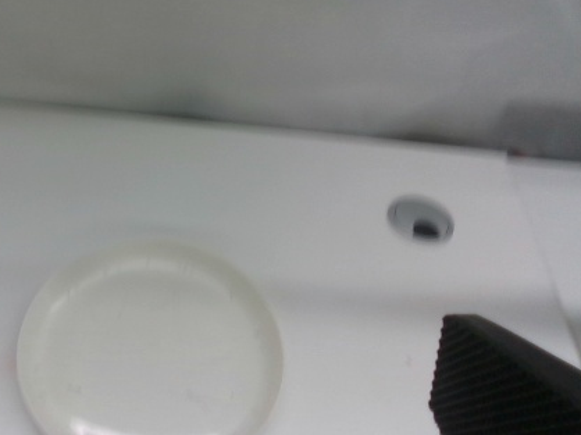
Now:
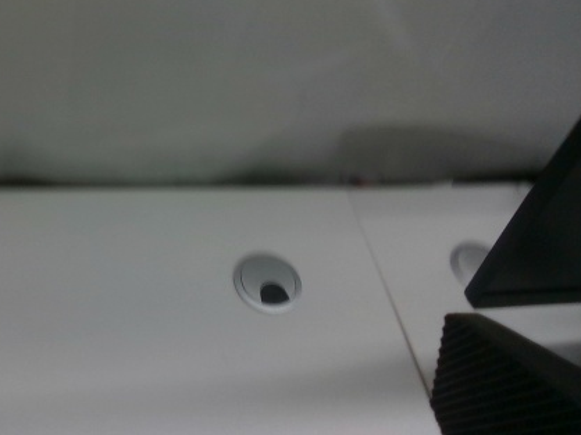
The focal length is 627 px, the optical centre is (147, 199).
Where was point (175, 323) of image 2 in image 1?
[331, 240]
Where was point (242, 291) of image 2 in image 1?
[395, 224]
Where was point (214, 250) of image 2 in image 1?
[371, 189]
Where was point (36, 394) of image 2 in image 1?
[209, 272]
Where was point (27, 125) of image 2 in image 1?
[213, 63]
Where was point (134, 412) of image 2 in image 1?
[291, 300]
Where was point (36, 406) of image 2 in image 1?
[208, 281]
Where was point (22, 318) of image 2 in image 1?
[198, 217]
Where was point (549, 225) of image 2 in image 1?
out of view
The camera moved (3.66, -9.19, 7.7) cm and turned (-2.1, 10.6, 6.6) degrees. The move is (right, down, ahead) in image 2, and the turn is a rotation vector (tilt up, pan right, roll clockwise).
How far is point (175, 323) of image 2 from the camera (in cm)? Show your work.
In image 1: (331, 240)
Lens distortion: small
With the camera's turn undone = (331, 240) rotated by (2.1, -10.6, -6.6) degrees = (212, 202)
Disparity in y = 202 - 323 = -121 px
Pixels from centre = 202 - 199 = 3 px
Depth = (focal length * move down - pixels from centre * move ahead) / disparity = (627 * (-9.19) - 3 * 7.7) / (-121) = (-5762.13 - 23.1) / (-121) = -5785.23 / (-121) = 47.8 cm
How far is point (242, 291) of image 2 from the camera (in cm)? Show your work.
In image 1: (395, 224)
Lens distortion: small
With the camera's turn undone = (395, 224) rotated by (2.1, -10.6, -6.6) degrees = (269, 180)
Disparity in y = 180 - 291 = -111 px
Pixels from centre = 180 - 199 = -19 px
Depth = (focal length * move down - pixels from centre * move ahead) / disparity = (627 * (-9.19) - (-19) * 7.7) / (-111) = (-5762.13 - (-146.3)) / (-111) = -5615.83 / (-111) = 50.6 cm
